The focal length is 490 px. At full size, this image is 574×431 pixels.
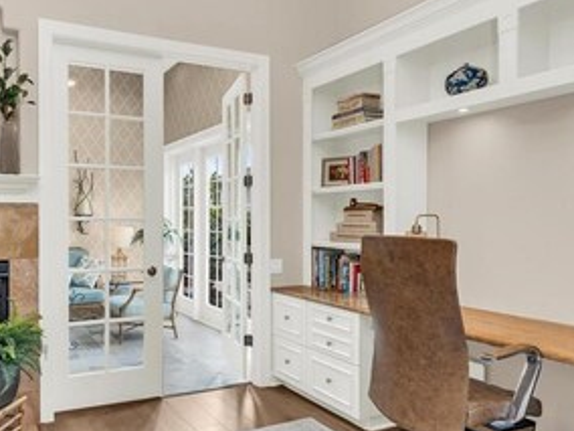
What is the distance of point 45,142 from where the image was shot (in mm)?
2880

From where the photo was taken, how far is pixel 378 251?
87.9 inches

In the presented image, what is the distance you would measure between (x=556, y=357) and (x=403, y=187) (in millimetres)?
1453

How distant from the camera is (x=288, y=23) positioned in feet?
13.4

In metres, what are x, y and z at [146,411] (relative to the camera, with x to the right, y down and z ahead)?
(-0.96, 1.32, 3.17)

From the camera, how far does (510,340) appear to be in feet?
8.38

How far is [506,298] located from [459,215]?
1.82 ft

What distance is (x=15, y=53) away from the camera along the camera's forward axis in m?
2.79

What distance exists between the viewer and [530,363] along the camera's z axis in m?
2.24

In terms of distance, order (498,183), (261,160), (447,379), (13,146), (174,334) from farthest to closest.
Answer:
1. (174,334)
2. (261,160)
3. (498,183)
4. (13,146)
5. (447,379)

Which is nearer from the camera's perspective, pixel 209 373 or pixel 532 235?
pixel 532 235

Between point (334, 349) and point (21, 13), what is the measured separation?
290cm

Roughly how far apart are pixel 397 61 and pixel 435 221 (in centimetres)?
108

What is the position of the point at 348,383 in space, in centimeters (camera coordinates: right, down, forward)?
(33, 103, 320)

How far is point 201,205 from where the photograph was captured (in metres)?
5.97

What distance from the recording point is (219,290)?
5.70 m

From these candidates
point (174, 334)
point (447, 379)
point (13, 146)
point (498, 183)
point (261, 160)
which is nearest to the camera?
point (447, 379)

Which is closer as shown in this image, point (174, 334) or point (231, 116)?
point (231, 116)

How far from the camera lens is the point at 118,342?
10.8ft

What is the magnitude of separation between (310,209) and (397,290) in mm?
1889

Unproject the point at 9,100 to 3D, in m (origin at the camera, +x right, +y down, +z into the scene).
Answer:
(-1.63, -0.68, 2.60)

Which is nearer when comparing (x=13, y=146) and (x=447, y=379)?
(x=447, y=379)

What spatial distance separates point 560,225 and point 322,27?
7.80 feet
